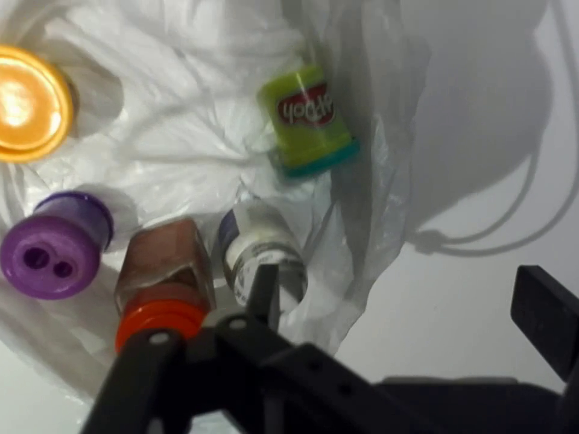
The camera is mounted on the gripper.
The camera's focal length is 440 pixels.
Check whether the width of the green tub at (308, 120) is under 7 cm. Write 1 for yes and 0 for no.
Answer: 1
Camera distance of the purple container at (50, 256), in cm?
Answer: 22.1 cm.
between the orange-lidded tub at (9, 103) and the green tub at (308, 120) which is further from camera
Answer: The green tub.
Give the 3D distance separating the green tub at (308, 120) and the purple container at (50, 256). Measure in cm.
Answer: 15.1 cm.
